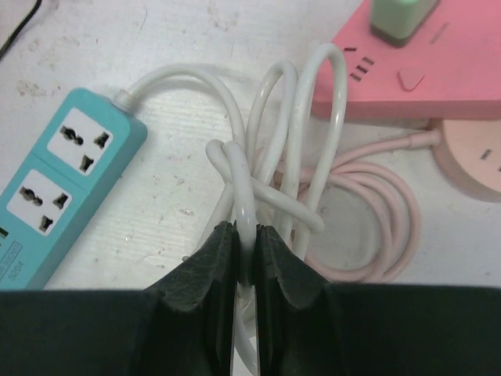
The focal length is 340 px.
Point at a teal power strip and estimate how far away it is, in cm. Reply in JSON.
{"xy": [91, 139], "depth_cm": 22.3}
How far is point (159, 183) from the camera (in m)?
0.254
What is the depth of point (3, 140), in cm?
25.2
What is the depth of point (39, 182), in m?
0.224
